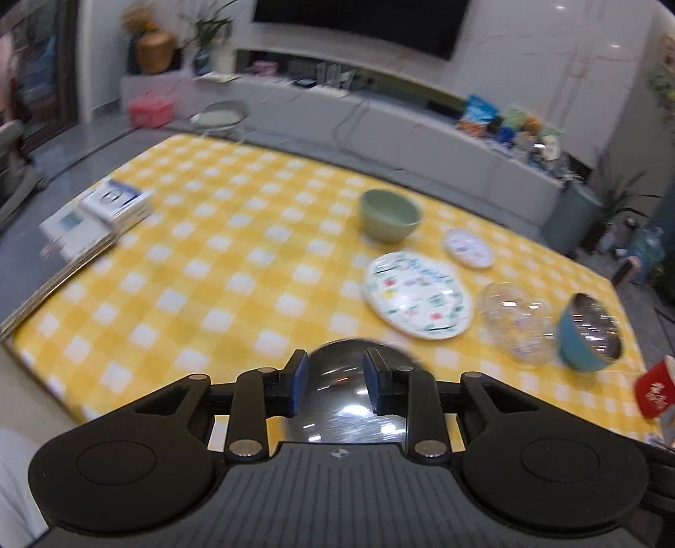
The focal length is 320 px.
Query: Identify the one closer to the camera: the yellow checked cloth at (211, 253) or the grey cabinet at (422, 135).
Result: The yellow checked cloth, by the look of it.
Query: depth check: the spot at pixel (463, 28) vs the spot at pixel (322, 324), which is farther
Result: The spot at pixel (463, 28) is further away.
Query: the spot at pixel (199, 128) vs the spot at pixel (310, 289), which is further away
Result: The spot at pixel (199, 128) is the farther one.
